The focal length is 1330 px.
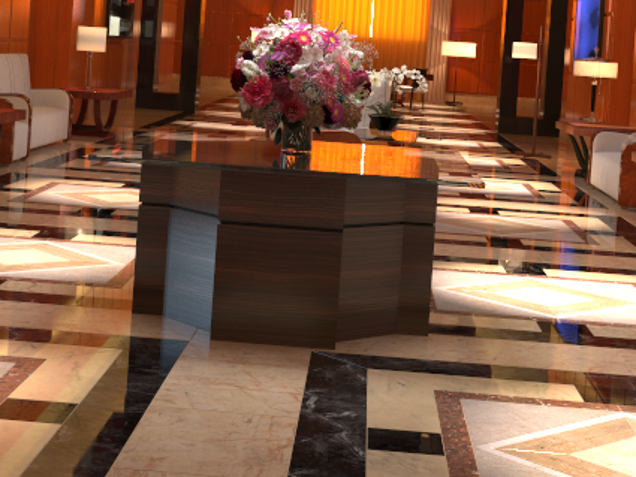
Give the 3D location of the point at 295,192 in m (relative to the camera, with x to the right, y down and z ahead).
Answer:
(-0.09, -0.19, 5.48)

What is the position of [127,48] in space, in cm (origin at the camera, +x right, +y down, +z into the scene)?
(-310, -308, 2140)

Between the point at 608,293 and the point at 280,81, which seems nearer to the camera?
the point at 280,81

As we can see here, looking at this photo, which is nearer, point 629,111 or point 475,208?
point 475,208

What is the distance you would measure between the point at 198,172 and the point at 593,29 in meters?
12.5

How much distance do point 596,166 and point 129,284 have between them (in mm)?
7064

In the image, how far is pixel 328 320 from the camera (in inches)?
218

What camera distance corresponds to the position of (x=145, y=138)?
6339 mm

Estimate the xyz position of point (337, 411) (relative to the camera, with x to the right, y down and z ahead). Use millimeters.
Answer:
(66, 586, 4658)

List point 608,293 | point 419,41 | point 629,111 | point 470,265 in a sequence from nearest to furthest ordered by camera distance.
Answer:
1. point 608,293
2. point 470,265
3. point 629,111
4. point 419,41

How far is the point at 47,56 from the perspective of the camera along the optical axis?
16.6 metres

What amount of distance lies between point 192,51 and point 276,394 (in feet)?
56.0

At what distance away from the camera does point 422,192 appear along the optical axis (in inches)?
231

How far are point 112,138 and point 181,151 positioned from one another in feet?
32.0

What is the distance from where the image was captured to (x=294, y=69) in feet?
19.1

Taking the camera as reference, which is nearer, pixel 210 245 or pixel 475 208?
pixel 210 245

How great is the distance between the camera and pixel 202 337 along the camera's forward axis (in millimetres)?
5625

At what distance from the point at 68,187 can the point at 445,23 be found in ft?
76.1

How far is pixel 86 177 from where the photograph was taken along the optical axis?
440 inches

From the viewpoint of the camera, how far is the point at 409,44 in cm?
3257

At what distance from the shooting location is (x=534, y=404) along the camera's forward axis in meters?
4.95

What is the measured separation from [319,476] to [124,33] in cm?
1747

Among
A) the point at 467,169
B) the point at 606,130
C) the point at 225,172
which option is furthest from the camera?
the point at 606,130
